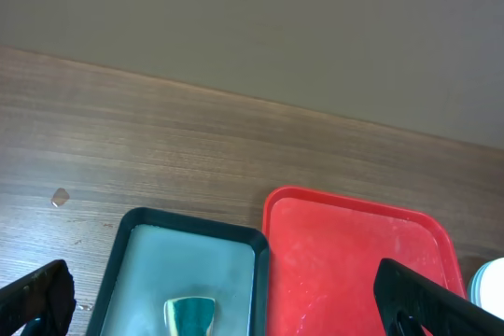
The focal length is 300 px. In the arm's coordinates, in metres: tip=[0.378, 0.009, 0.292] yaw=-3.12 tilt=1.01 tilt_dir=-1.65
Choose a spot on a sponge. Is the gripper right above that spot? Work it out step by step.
Sponge: pixel (189, 311)
Where the gripper would land: (178, 331)
Error right in the image ≈ 0.008 m
Error up in the image ≈ 0.018 m
Image right, in the arm's axes = (cos(yaw), sin(yaw)) = (cos(-3.12), sin(-3.12)) = (-1.000, -0.022)
Image up, in the arm's axes = (-sin(yaw), cos(yaw)) = (0.022, -1.000)
Move = error right × image right + error up × image up = 0.008 × (-1.000, -0.022) + 0.018 × (0.022, -1.000) = (-0.008, -0.018) m
Goal = tip + move = (0.378, 0.009) + (-0.008, -0.018) = (0.370, -0.009) m
Length of the move = √((-0.008)² + (-0.018)²) = 0.01970 m
Lined up (within 0.02 m)? 0.01970 < 0.02, so yes
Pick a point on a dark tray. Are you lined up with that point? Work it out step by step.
Dark tray: pixel (152, 217)
Where the gripper would land: (178, 331)
Error right in the image ≈ -0.047 m
Error up in the image ≈ 0.130 m
Image right, in the arm's axes = (cos(yaw), sin(yaw)) = (cos(-3.12), sin(-3.12)) = (-1.000, -0.022)
Image up, in the arm's axes = (-sin(yaw), cos(yaw)) = (0.022, -1.000)
Move = error right × image right + error up × image up = -0.047 × (-1.000, -0.022) + 0.130 × (0.022, -1.000) = (0.050, -0.129) m
Goal = tip + move = (0.378, 0.009) + (0.050, -0.129) = (0.428, -0.120) m
Length of the move = √(0.050² + (-0.129)²) = 0.138 m
Lined up (within 0.02 m)? 0.138 ≥ 0.02, so no
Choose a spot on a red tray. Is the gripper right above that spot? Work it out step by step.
Red tray: pixel (332, 232)
Where the gripper would land: (178, 331)
Error right in the image ≈ 0.213 m
Error up in the image ≈ 0.133 m
Image right, in the arm's axes = (cos(yaw), sin(yaw)) = (cos(-3.12), sin(-3.12)) = (-1.000, -0.022)
Image up, in the arm's axes = (-sin(yaw), cos(yaw)) = (0.022, -1.000)
Move = error right × image right + error up × image up = 0.213 × (-1.000, -0.022) + 0.133 × (0.022, -1.000) = (-0.210, -0.138) m
Goal = tip + move = (0.378, 0.009) + (-0.210, -0.138) = (0.168, -0.129) m
Length of the move = √((-0.210)² + (-0.138)²) = 0.251 m
Lined up (within 0.02 m)? 0.251 ≥ 0.02, so no
